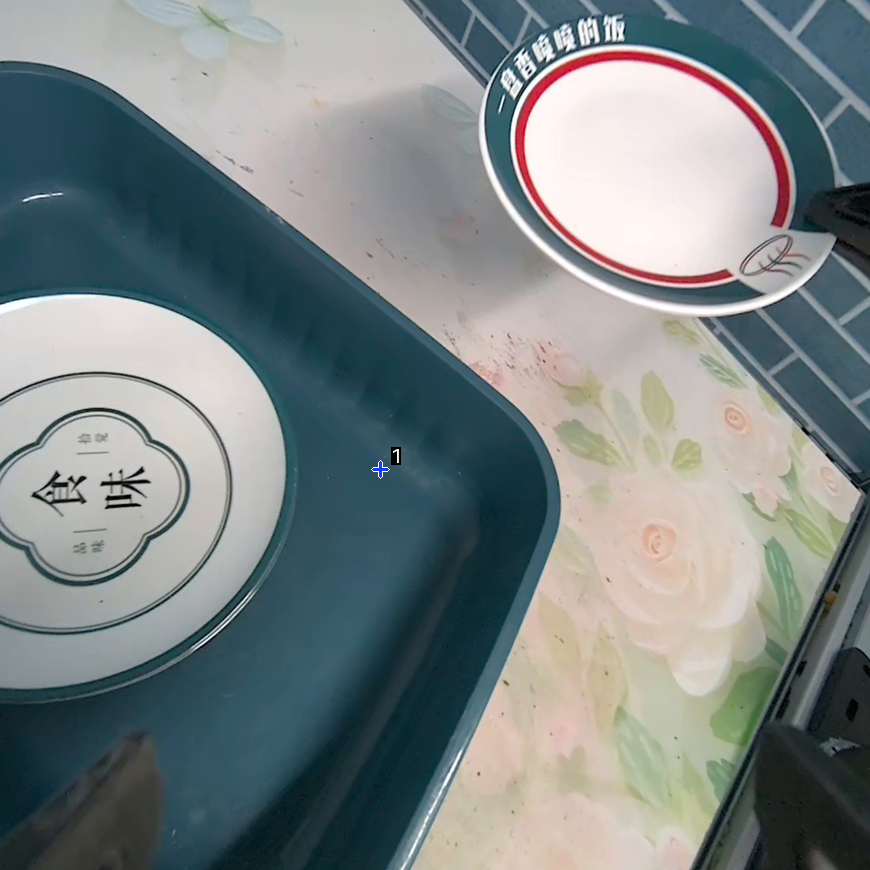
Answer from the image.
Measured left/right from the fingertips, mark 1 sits 0.039 m to the left.
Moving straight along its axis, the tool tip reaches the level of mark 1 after 0.236 m.
